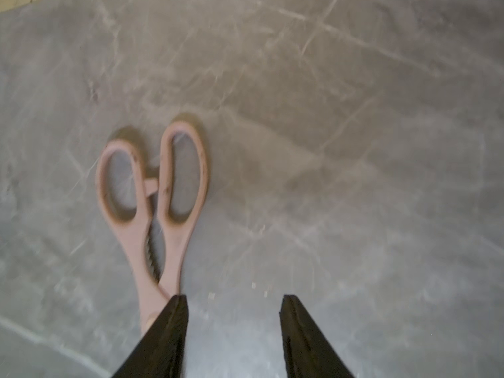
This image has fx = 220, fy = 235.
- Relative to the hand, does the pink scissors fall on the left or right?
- Left
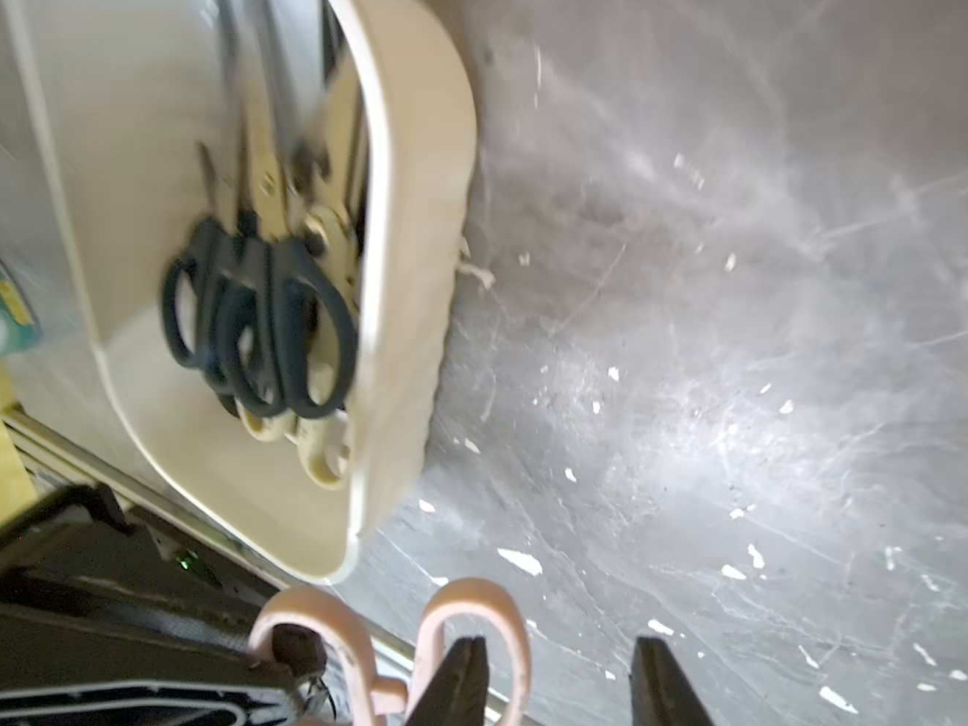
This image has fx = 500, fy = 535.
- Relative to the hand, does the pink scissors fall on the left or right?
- Left
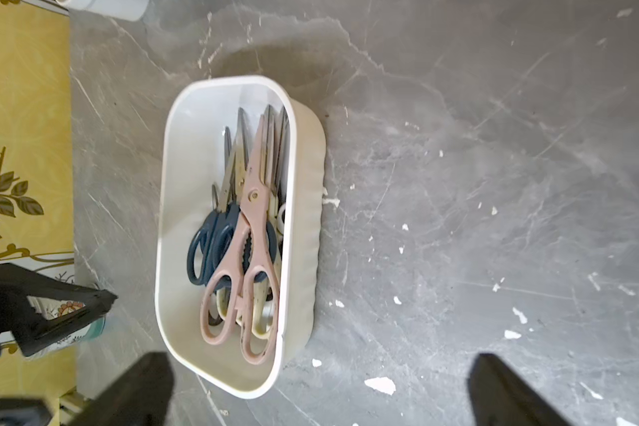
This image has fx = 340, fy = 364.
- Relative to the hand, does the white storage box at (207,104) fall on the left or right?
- Left
